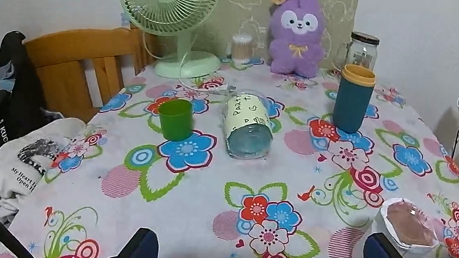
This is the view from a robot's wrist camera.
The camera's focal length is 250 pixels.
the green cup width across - 1.9 inches
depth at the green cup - 13.3 inches
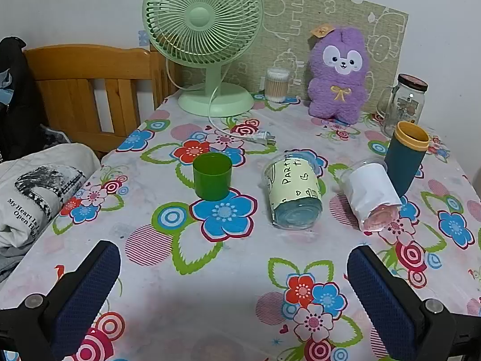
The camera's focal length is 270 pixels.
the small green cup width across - 1.9 inches
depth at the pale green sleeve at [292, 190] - 11.7 inches
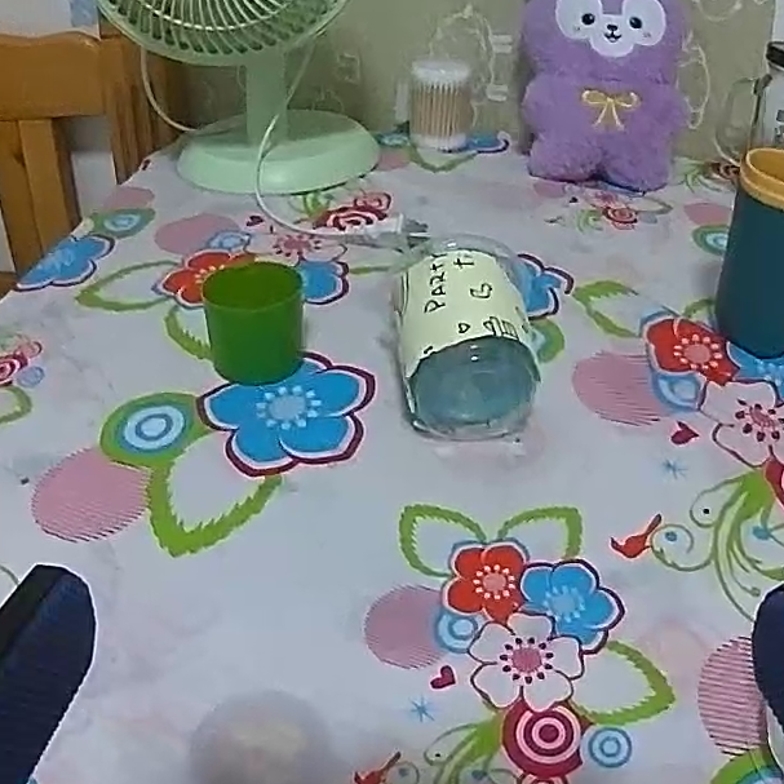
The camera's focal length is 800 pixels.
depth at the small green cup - 15.1 inches
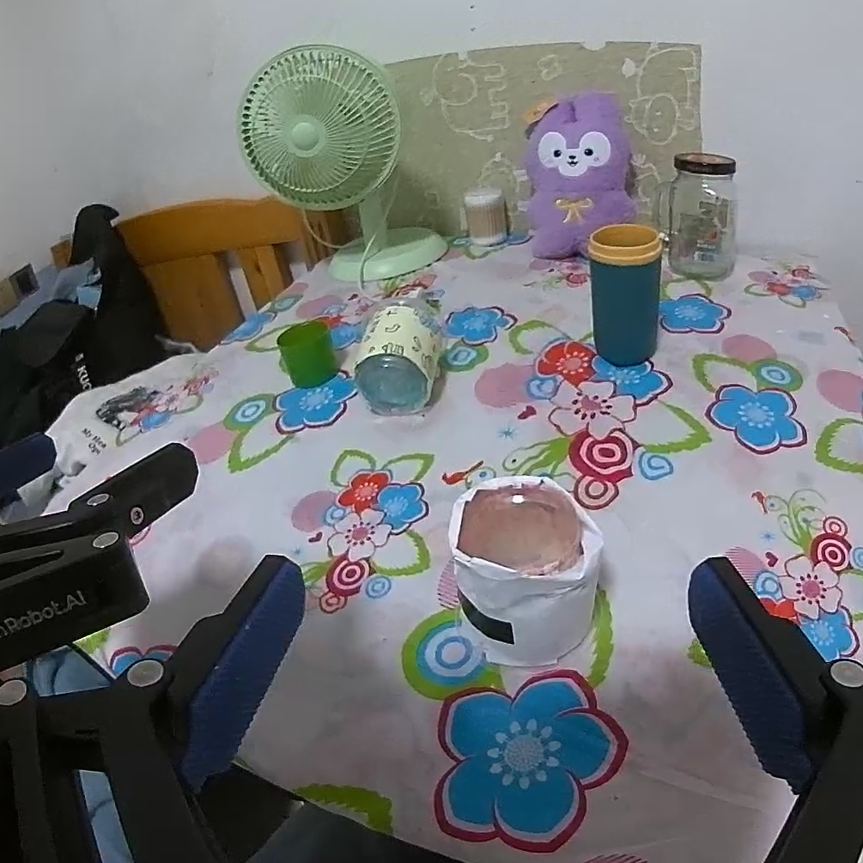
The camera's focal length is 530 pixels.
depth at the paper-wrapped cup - 8.0 inches
